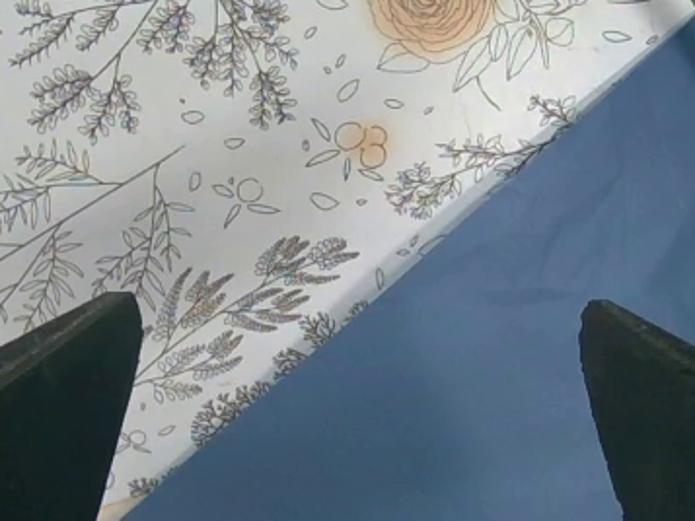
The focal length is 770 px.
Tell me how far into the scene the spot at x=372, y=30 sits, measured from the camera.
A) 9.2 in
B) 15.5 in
A)
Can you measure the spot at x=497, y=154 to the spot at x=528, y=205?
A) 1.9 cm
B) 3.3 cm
A)
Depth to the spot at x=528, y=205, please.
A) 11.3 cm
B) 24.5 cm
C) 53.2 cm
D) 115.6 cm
B)
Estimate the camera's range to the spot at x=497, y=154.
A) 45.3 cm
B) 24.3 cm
B)
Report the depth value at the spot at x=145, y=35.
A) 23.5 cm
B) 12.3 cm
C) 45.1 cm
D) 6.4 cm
A)
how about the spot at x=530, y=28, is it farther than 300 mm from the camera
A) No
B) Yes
A)
